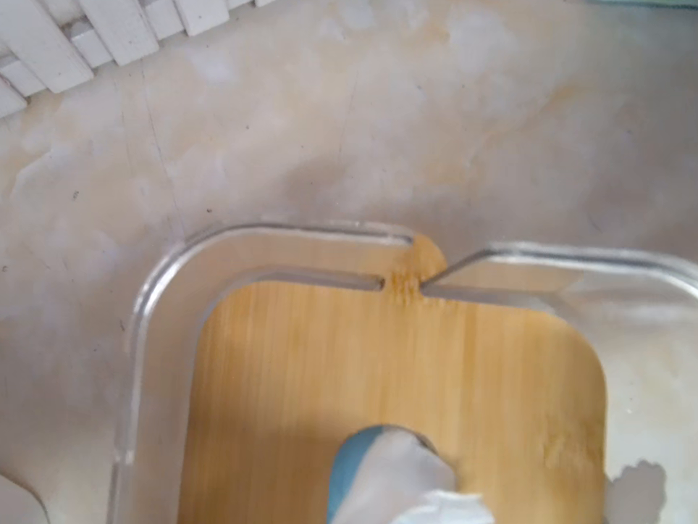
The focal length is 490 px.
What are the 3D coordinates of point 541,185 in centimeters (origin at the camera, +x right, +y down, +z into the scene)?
(7.3, -2.7, 21.4)

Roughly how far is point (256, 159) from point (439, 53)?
0.282 ft

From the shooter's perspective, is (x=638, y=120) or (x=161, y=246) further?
(x=638, y=120)

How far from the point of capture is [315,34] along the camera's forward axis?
21.3cm

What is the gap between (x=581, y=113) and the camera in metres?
0.220

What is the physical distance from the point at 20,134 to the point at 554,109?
0.733 ft

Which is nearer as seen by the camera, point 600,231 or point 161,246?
point 161,246

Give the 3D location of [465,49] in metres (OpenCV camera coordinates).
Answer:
(0.045, -0.081, 0.219)

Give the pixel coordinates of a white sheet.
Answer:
(378,482)

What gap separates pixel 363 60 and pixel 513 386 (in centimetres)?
14.0

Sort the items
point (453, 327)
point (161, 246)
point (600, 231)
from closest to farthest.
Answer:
point (453, 327), point (161, 246), point (600, 231)

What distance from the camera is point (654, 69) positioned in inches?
8.94

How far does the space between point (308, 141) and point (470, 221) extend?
0.072 m

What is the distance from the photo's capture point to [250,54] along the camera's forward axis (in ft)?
0.685

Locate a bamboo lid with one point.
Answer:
(316, 377)

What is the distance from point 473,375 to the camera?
0.132 m

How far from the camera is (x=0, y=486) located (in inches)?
6.39

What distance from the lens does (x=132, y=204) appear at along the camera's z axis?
0.193m

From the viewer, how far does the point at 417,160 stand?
0.209 m
